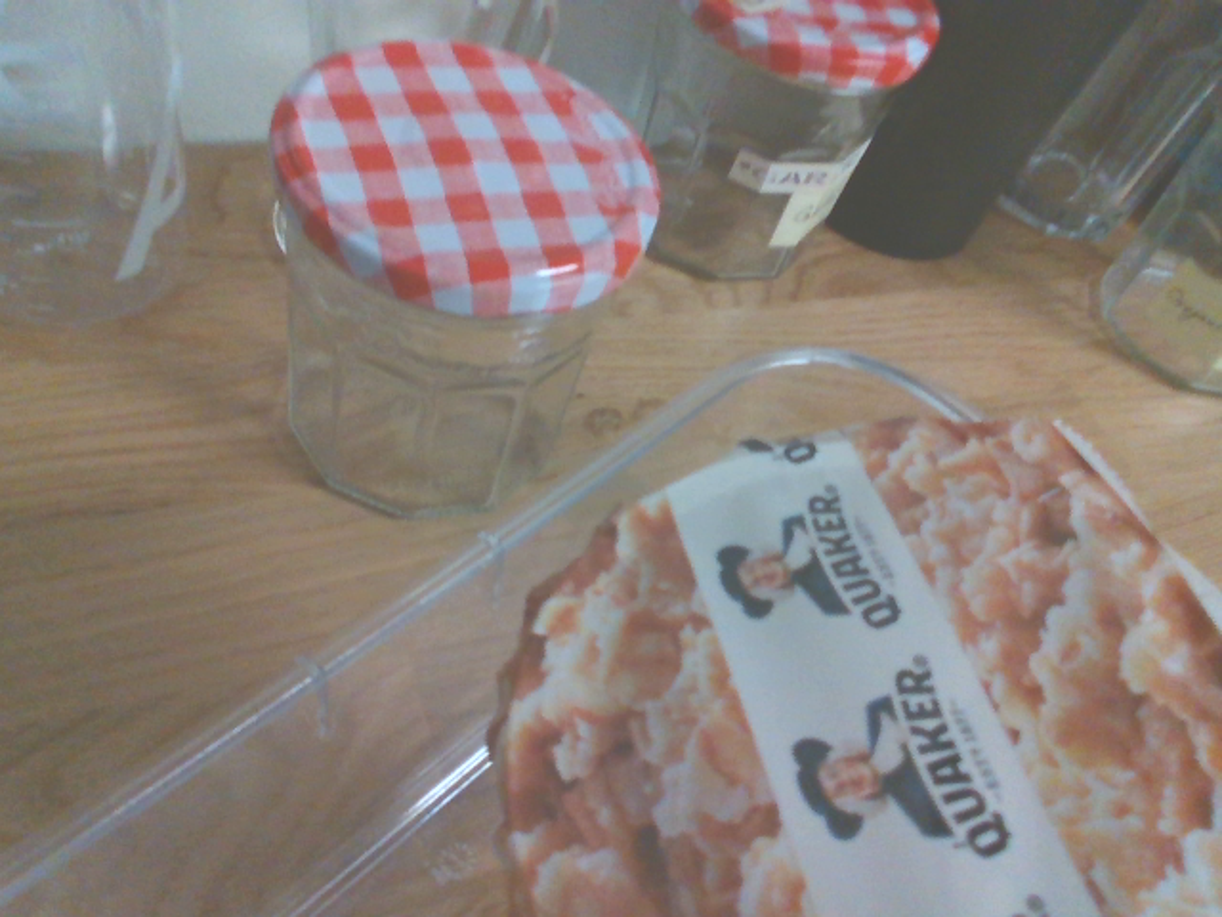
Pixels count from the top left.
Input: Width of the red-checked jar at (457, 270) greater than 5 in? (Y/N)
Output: N
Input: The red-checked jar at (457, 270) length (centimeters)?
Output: I'd put the red-checked jar at (457, 270) at 11.8 cm.
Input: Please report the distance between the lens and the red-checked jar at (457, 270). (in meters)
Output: Estimated at 0.233 m.
